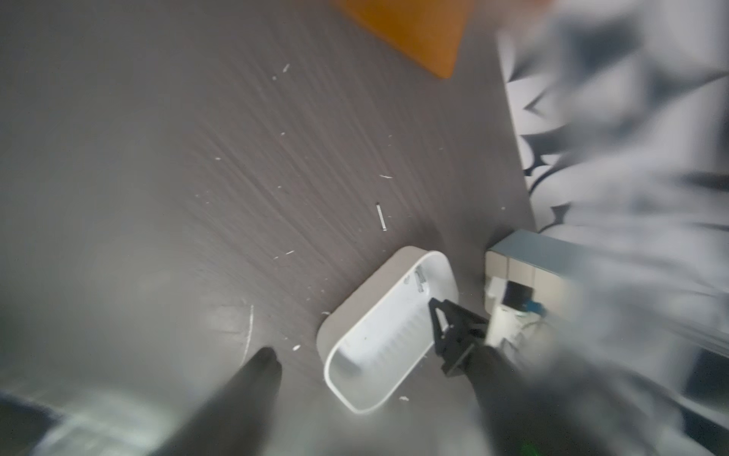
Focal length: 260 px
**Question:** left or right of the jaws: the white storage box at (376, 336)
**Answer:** right

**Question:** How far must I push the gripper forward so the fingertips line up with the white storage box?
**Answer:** approximately 10.0 inches

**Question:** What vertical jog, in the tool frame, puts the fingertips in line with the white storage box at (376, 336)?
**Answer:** down by 11.1 inches

